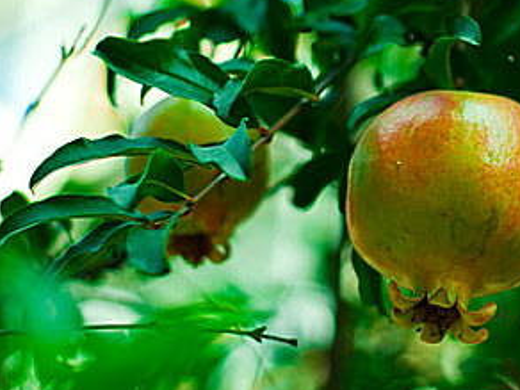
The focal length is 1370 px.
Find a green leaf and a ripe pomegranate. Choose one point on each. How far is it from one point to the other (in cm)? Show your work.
Green leaf: at (104, 152), depth ≈ 49.2 cm
Ripe pomegranate: at (455, 205), depth ≈ 48.1 cm
Gap across the image ≈ 12.8 cm
Depth gap = 49.2 − 48.1 = 1.1 cm
Distance = √(gap across the image² + depth gap²) = √(12.8² + 1.1²) = 12.8 cm
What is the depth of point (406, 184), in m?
0.48
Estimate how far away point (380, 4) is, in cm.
55.8
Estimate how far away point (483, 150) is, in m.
0.49
